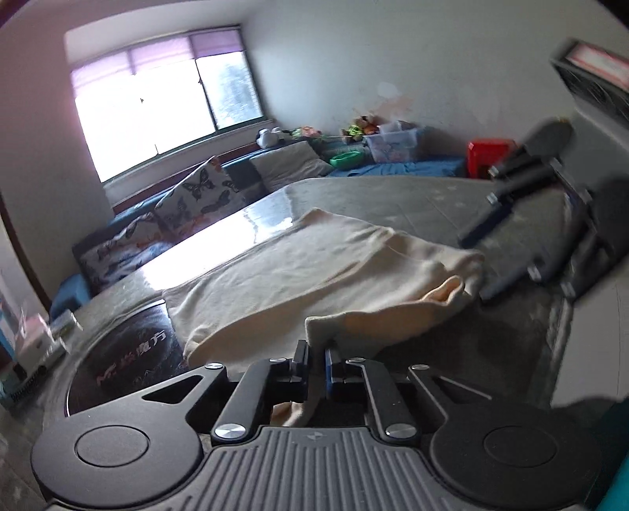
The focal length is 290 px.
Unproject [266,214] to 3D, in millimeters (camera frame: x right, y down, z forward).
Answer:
(-100, -129, 584)

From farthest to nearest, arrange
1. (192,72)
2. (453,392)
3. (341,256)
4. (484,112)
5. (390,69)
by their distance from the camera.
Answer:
(192,72) → (390,69) → (484,112) → (341,256) → (453,392)

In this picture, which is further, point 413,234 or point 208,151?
point 208,151

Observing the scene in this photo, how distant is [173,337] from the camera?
0.959 feet

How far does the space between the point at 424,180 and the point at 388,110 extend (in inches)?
77.09

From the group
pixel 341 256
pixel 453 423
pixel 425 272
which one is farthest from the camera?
pixel 341 256

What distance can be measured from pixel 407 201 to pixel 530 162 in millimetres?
267

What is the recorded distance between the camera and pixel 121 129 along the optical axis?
2.05 metres

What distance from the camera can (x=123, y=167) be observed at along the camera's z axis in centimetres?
219.1

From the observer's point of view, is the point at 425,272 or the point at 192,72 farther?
the point at 192,72

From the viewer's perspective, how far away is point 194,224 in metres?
1.85

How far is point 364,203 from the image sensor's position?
0.48 m

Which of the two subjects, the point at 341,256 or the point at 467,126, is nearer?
the point at 341,256

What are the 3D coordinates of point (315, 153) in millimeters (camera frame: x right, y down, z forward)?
(3, -1104, 2438)

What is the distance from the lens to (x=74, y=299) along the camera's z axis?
3.314 feet

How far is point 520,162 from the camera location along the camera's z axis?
185 millimetres

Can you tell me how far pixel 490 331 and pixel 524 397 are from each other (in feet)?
0.20

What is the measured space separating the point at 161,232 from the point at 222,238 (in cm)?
152.6

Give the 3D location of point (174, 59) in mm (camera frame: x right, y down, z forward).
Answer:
(-1450, -2248, 2103)

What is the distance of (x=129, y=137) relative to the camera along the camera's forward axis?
2143 mm

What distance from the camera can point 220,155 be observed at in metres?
2.46

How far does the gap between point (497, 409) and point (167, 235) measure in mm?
2051

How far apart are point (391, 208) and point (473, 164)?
1502mm
